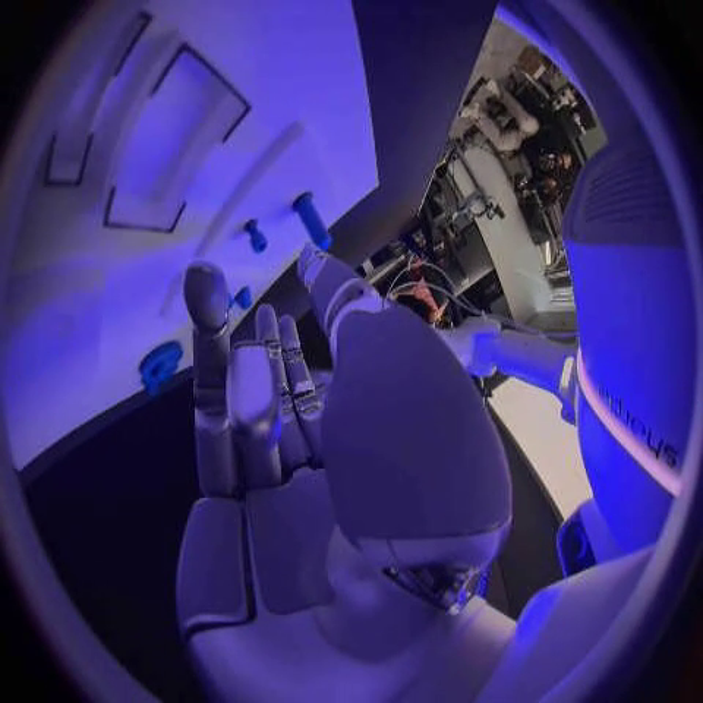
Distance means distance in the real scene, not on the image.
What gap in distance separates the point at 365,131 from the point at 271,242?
12.4 centimetres

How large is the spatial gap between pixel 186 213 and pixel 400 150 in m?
0.224

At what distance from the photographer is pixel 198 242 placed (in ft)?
0.367

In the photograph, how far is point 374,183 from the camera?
8.67 inches

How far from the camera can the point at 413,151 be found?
0.196 m

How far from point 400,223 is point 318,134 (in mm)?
440

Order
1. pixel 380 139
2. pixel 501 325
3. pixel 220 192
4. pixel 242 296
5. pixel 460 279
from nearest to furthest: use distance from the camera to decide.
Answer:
pixel 220 192, pixel 380 139, pixel 242 296, pixel 501 325, pixel 460 279

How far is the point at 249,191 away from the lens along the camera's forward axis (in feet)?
0.353

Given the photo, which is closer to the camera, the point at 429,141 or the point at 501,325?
the point at 429,141

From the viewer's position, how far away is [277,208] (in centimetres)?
14.4

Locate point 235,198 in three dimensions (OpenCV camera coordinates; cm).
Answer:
(-7.5, -8.3, 10.4)

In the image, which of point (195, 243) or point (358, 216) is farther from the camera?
point (358, 216)

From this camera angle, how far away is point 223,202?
0.330 feet

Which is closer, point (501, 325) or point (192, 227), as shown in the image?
point (192, 227)

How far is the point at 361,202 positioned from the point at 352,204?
19 mm

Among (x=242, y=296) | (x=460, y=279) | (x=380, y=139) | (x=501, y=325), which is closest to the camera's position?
(x=380, y=139)

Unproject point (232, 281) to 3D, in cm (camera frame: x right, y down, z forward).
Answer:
(-12.4, -6.1, 18.7)

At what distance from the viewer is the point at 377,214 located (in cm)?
32.8

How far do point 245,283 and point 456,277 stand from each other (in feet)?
4.584

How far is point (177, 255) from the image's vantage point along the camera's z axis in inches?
4.13

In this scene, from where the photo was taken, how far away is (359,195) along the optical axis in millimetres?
225

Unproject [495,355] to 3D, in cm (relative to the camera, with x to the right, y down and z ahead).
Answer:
(35.9, 0.6, 39.3)
